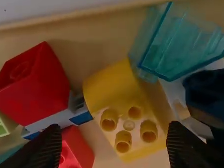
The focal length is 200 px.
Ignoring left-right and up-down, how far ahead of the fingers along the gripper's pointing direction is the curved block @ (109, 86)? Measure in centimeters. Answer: 2.2cm
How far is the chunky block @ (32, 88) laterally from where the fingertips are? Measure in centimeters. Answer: Left: 4.3cm
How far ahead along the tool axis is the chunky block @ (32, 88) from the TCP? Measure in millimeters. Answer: 14mm
